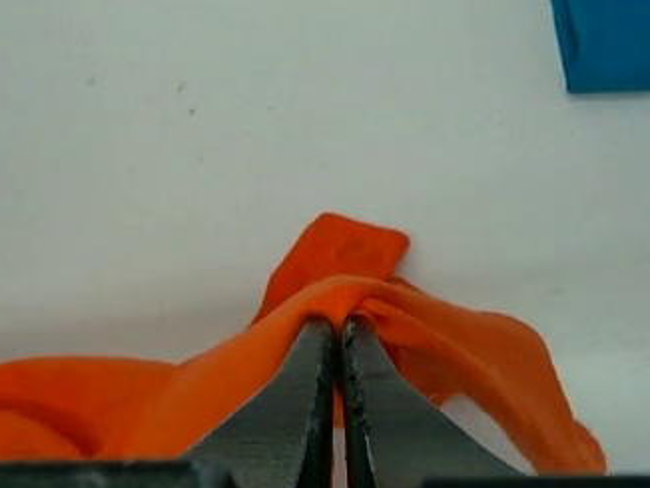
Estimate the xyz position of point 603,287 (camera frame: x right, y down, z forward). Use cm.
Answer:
(20.1, 3.2, 56.2)

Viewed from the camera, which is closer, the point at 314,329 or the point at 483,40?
the point at 314,329

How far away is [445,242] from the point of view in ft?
1.961

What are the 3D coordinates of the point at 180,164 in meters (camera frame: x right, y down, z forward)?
(-0.122, -0.068, 0.668)

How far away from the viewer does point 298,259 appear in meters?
0.610

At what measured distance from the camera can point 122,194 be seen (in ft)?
2.201

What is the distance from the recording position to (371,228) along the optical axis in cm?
60.7

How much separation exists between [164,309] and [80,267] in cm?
8.6

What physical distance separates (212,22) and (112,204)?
188 millimetres

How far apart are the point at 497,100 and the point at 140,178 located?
1.002 feet

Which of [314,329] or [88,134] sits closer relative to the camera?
[314,329]

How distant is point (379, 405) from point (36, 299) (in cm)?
61.2

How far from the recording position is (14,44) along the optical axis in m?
0.748

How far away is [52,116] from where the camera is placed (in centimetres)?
71.2

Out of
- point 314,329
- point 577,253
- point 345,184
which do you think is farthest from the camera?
point 345,184

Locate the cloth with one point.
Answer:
[92,405]

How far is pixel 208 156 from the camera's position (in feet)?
2.180

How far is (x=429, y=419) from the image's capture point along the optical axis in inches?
3.69
